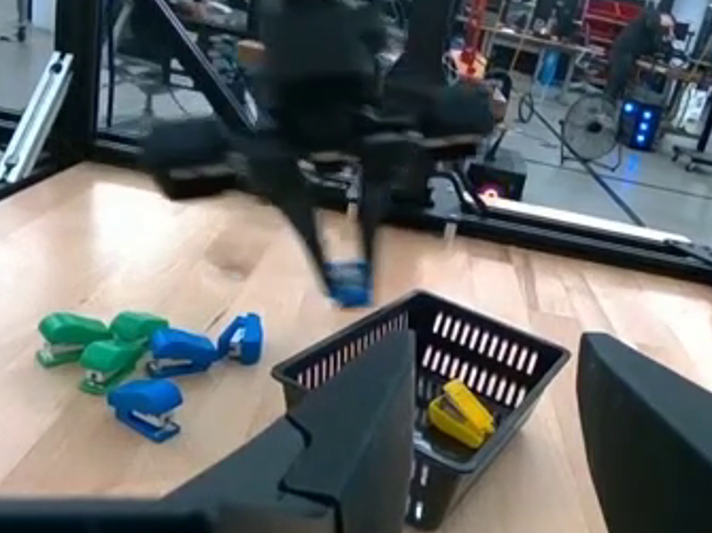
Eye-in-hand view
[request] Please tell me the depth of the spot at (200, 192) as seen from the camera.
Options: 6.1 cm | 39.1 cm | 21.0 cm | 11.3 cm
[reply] 39.1 cm
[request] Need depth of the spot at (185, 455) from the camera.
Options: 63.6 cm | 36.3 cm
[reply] 36.3 cm
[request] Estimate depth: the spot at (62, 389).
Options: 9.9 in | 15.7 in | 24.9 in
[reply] 15.7 in
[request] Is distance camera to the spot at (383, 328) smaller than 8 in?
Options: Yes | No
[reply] No
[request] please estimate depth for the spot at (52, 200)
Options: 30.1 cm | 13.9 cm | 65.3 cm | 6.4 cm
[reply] 65.3 cm
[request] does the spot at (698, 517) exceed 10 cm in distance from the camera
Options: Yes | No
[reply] No
